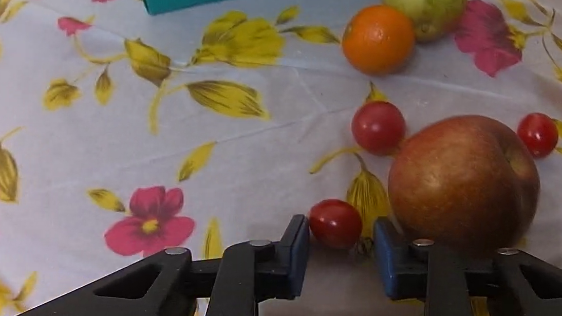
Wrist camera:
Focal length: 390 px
**Question:** Which side edge of the frame is the cherry tomato at (x=378, y=124) farthest from: left or right?
**Answer:** Left.

**Question:** Which side of centre, left or right, is the only one the orange at (x=378, y=38) is absent from?
**Answer:** Left.

